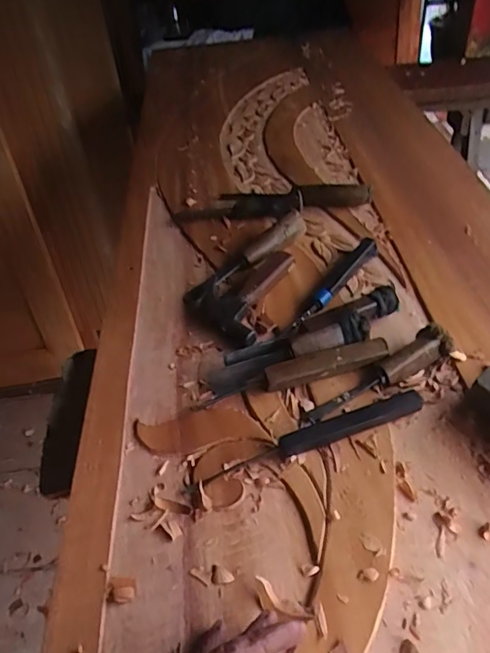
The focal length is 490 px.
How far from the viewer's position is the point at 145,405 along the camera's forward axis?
531 millimetres

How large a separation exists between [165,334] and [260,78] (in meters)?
0.944

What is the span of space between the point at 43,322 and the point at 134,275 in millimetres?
1079

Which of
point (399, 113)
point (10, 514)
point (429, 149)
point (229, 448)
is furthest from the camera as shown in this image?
point (10, 514)

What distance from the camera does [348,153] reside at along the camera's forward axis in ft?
2.923

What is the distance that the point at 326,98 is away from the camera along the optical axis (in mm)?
1059

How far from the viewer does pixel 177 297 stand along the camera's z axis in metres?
0.658

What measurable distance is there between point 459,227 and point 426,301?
0.543 feet

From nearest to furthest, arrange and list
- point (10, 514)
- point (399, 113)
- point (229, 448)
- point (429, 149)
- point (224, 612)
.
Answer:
point (224, 612) < point (229, 448) < point (429, 149) < point (399, 113) < point (10, 514)

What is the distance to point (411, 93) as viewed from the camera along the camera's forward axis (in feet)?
3.634

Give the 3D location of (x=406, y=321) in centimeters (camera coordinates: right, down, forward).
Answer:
(19.5, -0.6, 59.0)

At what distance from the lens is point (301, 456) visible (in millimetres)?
469

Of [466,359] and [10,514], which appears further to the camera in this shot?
[10,514]

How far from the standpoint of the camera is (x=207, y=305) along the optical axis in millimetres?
634

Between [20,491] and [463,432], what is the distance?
1.354 metres

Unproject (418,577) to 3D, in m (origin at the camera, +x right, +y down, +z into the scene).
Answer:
(0.139, 0.201, 0.391)

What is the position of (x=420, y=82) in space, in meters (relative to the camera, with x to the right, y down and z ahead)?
(0.410, -0.569, 1.145)

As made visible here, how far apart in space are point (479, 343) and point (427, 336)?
0.071m

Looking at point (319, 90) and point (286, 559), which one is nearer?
point (286, 559)

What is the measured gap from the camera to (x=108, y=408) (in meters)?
0.523

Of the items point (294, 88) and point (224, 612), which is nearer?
point (224, 612)

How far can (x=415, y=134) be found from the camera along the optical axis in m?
0.980

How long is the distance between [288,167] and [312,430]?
1.804 ft
